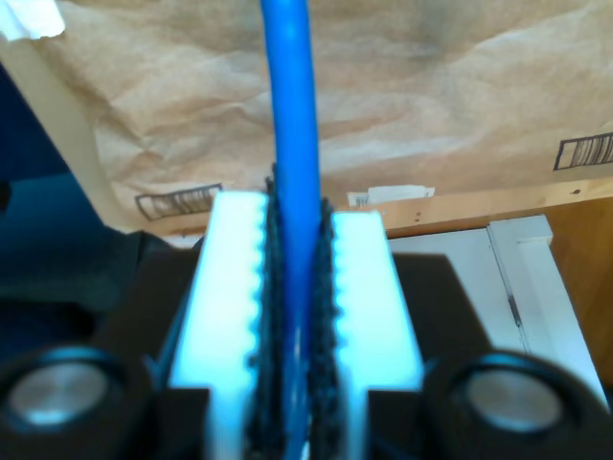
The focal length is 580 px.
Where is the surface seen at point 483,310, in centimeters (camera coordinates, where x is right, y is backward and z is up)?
(55.8, -192.9, -27.0)

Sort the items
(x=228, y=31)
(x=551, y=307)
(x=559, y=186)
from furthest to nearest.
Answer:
(x=551, y=307) → (x=559, y=186) → (x=228, y=31)

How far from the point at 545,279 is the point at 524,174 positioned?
5.287 feet

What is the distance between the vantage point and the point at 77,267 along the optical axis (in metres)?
1.048

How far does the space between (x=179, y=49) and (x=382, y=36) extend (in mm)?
139

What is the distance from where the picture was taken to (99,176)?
19.52 inches

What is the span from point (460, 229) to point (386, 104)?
1.760 meters

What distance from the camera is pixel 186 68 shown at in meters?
0.410

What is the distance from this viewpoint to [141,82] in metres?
0.416

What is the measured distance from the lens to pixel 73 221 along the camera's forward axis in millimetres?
1106

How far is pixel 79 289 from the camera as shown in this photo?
1.066 meters

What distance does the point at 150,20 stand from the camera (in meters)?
0.386

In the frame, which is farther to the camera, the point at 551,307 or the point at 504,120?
the point at 551,307

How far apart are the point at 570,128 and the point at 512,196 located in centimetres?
23.4

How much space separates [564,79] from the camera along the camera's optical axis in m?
0.430

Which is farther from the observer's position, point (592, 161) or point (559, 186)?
point (559, 186)

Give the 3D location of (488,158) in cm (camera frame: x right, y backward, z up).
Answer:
(14.3, -47.7, 5.7)
